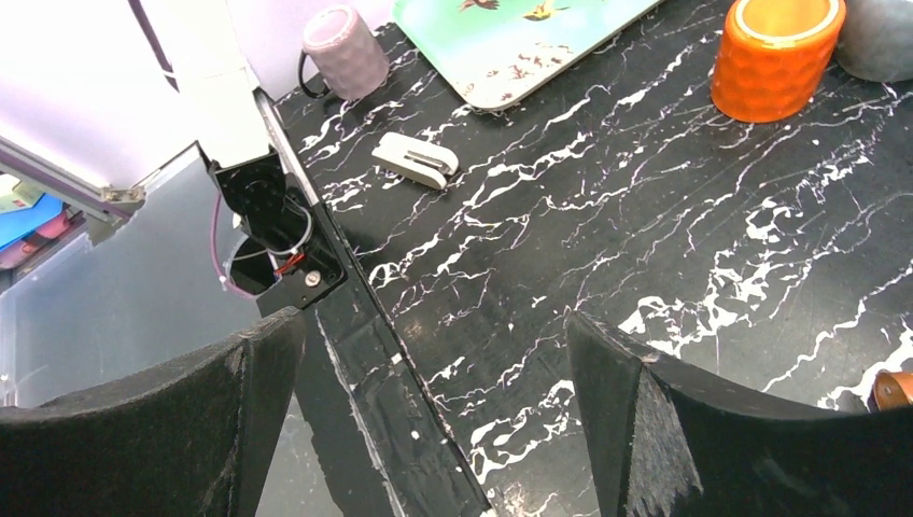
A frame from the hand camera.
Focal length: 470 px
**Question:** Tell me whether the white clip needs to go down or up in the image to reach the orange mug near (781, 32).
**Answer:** up

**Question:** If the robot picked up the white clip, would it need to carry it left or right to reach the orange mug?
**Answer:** right

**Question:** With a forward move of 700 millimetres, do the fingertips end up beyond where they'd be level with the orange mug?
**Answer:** Yes

